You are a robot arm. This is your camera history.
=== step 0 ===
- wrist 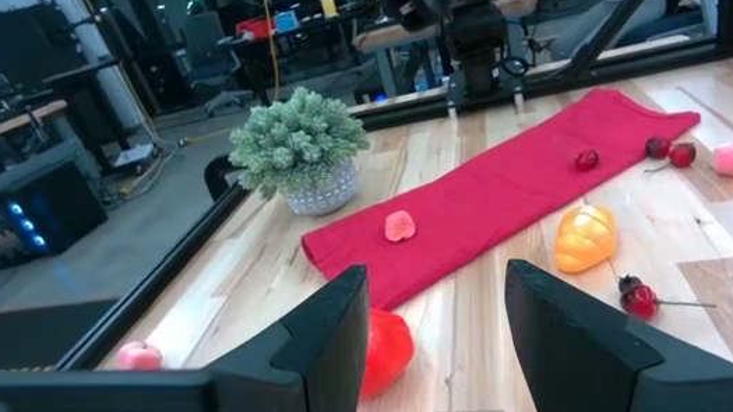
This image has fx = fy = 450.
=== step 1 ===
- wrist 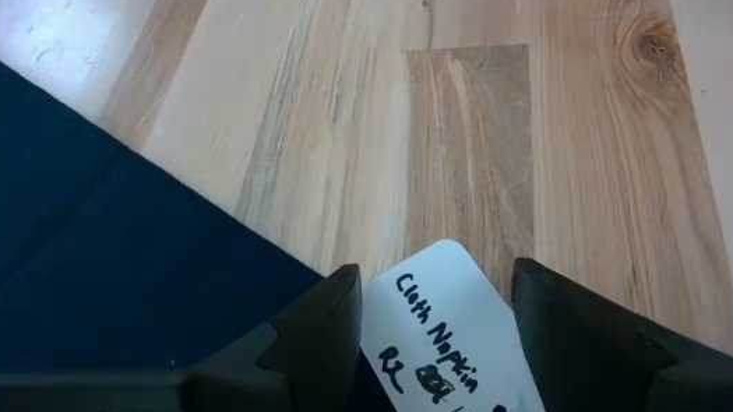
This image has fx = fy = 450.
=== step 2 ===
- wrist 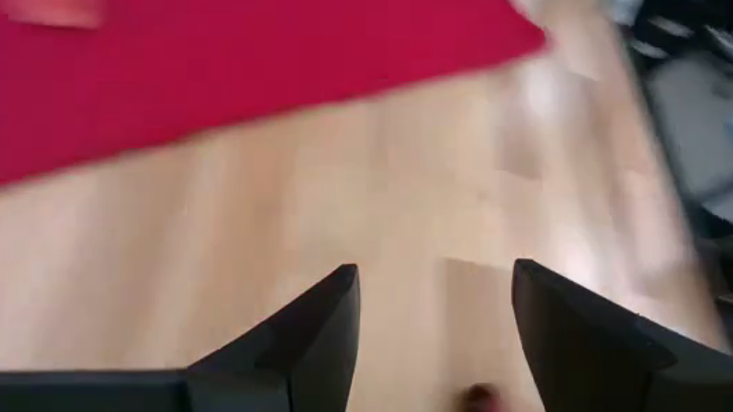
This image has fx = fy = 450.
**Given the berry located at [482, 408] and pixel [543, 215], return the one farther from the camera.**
pixel [543, 215]

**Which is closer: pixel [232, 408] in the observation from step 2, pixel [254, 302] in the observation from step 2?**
pixel [232, 408] in the observation from step 2

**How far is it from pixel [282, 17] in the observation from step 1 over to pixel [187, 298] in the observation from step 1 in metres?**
0.12 m

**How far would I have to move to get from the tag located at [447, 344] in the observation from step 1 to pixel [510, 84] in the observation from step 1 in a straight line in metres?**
0.08 m

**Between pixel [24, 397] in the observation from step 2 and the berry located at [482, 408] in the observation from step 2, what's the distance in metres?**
0.21 m

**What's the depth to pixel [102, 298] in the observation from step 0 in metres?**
2.34 m

